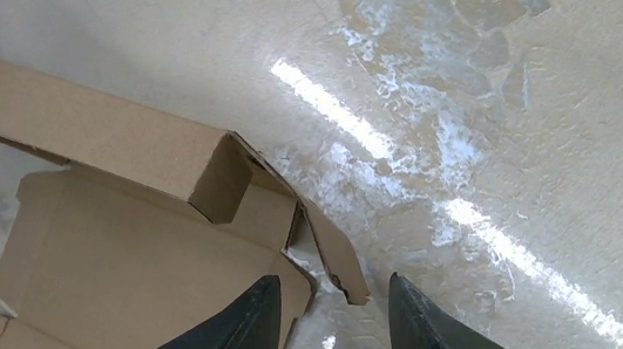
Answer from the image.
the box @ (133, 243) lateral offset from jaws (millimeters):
left 98
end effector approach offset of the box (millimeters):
57
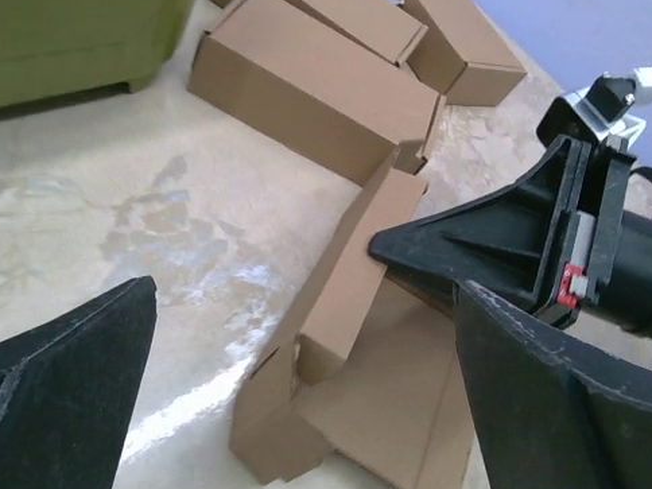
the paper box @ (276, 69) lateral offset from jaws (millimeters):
left 29
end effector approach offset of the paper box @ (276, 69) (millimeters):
236
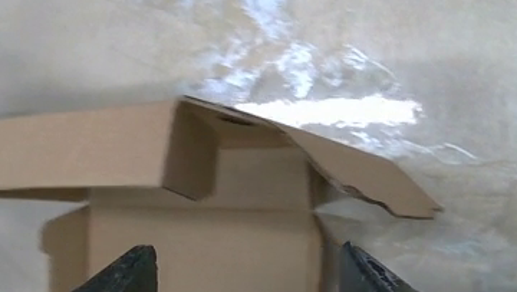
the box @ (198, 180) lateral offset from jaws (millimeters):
left 12
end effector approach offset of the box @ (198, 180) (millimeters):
18
